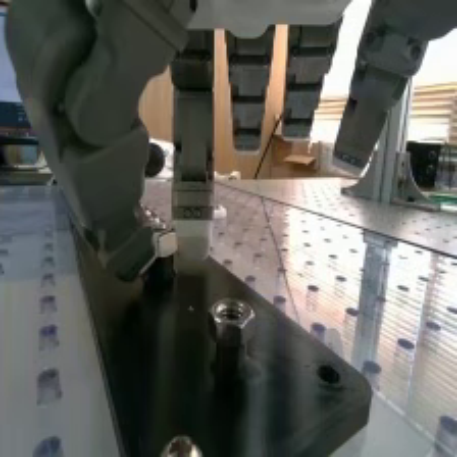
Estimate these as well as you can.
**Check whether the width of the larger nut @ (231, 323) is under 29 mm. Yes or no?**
Yes.

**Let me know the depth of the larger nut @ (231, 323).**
About 8.0 cm.

